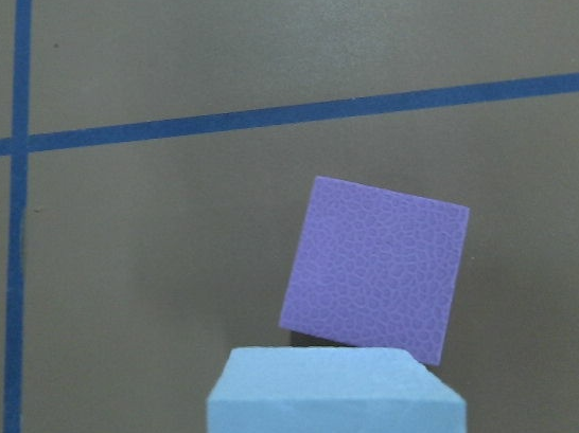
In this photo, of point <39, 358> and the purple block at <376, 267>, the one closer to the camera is the purple block at <376, 267>.
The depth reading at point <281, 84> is 26.6cm.
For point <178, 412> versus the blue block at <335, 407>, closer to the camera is the blue block at <335, 407>.
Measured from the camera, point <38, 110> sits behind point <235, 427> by 16.6cm.
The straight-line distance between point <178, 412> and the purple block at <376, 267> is 13.3cm.
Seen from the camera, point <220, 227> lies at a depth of 25.8cm.
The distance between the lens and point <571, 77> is 25.4cm.
